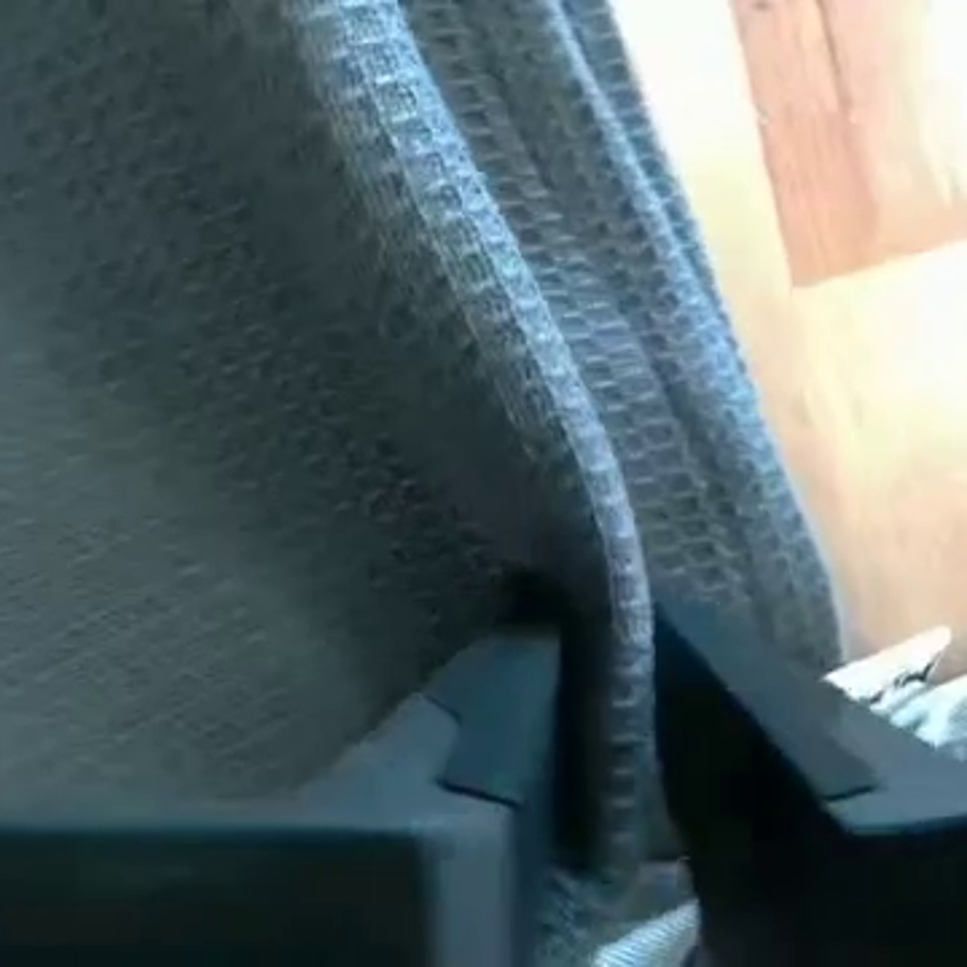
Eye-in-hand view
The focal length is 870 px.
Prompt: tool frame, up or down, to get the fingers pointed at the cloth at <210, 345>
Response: up

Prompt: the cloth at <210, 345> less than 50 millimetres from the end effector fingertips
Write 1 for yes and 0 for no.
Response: 0

